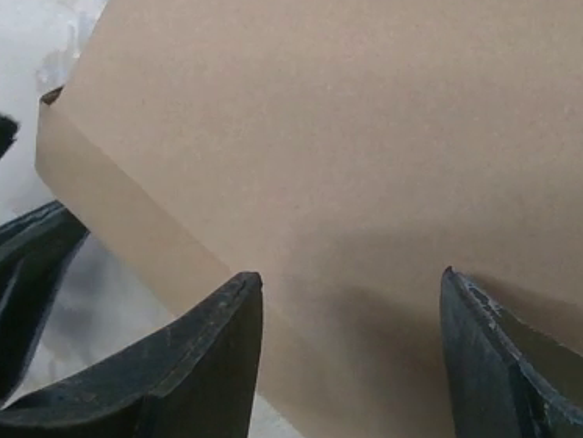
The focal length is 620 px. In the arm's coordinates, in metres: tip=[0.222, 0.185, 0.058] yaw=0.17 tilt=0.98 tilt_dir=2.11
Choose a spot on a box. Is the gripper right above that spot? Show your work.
Box: pixel (438, 93)
Spot straight below the gripper: (374, 279)
Offset right in the image ~ 0.017 m
Offset up in the image ~ 0.048 m
Image right, in the arm's axes = (cos(yaw), sin(yaw)) = (cos(0.17), sin(0.17)) = (0.986, 0.169)
Image up, in the arm's axes = (-sin(yaw), cos(yaw)) = (-0.169, 0.986)
Move = offset right * image right + offset up * image up = 0.017 * (0.986, 0.169) + 0.048 * (-0.169, 0.986) = (0.009, 0.050) m
Goal = tip + move = (0.222, 0.185) + (0.009, 0.050) = (0.231, 0.235) m
Distance to move = sqrt(0.009**2 + 0.050**2) = 0.051 m
Lined up (within 0.02 m)? 0.051 >= 0.02, so no
